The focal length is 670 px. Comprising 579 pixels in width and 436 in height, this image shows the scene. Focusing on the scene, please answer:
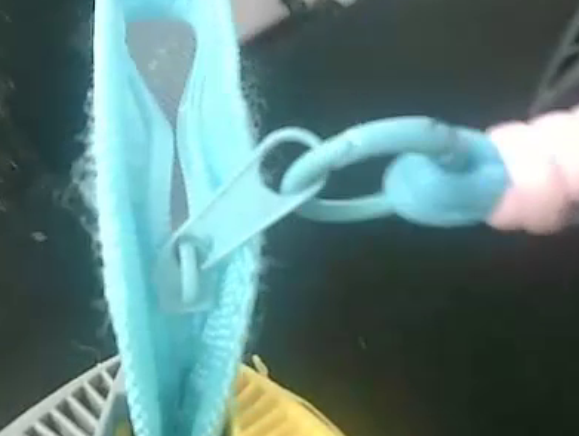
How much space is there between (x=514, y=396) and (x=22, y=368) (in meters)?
0.305

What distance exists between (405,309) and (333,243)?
7.2cm

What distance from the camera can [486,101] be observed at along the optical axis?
0.467 meters

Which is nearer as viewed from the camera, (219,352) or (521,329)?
(219,352)

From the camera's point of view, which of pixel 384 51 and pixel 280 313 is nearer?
pixel 280 313

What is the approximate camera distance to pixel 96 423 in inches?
4.05

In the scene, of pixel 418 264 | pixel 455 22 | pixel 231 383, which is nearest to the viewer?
pixel 231 383

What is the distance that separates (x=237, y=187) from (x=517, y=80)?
1.300 feet

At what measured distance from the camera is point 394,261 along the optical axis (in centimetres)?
39.0

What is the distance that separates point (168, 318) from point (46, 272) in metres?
0.422

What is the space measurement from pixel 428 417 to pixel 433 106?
24.2cm

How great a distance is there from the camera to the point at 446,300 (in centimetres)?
35.8

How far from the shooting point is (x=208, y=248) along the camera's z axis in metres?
0.115

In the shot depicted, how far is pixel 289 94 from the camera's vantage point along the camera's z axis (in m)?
0.565

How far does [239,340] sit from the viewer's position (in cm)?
11.1

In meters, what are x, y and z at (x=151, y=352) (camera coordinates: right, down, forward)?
(-0.023, 0.023, 0.112)

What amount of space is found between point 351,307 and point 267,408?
263 mm

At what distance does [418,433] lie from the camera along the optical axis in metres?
0.308

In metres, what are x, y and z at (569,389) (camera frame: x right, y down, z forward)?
(0.119, 0.074, 0.302)

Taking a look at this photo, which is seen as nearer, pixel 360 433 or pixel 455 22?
pixel 360 433

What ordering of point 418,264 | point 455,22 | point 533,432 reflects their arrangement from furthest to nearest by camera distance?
point 455,22, point 418,264, point 533,432

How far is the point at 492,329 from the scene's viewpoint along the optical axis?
1.106ft

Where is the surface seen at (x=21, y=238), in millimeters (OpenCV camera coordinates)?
(-225, 16, 548)
